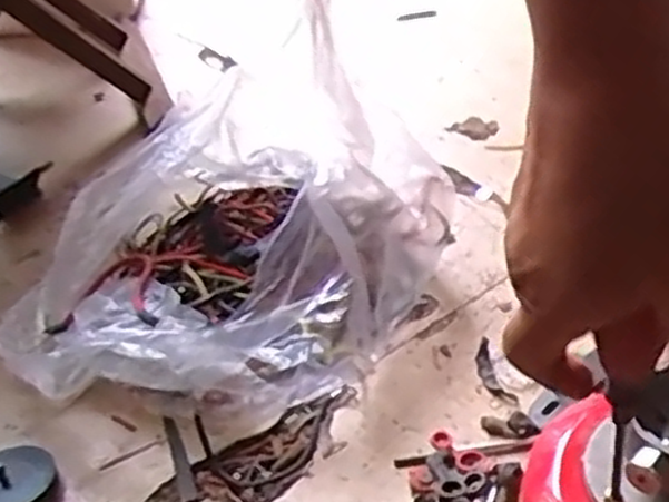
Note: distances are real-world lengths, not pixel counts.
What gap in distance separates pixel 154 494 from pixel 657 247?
0.384 meters

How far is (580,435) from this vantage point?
0.454m

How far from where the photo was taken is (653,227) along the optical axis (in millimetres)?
259

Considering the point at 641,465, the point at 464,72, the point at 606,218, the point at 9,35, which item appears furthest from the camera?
the point at 9,35

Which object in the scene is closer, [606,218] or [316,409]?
[606,218]

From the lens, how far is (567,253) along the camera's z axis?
0.897ft

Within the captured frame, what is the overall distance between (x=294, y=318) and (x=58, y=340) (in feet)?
0.552

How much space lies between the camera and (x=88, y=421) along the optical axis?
23.70 inches

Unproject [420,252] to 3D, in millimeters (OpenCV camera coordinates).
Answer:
(71, 1, 719)

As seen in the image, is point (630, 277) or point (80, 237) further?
point (80, 237)

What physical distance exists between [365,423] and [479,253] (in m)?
0.205

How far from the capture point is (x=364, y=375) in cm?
60.7

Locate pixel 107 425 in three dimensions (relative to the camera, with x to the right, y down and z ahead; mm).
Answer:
(-149, 116, 597)

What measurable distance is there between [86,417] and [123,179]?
0.170m

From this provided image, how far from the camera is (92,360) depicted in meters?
0.573

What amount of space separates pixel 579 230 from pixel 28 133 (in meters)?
0.802

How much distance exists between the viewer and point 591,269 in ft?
0.888

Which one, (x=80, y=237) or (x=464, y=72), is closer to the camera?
(x=80, y=237)

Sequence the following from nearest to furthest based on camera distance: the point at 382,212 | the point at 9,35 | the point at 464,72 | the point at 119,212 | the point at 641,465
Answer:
the point at 641,465 → the point at 119,212 → the point at 382,212 → the point at 464,72 → the point at 9,35

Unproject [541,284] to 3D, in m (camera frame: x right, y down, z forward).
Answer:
(0.069, 0.011, 0.286)

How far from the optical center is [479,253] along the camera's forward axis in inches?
28.25

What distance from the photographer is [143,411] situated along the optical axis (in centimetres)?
60.6

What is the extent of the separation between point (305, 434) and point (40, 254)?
31.4 centimetres
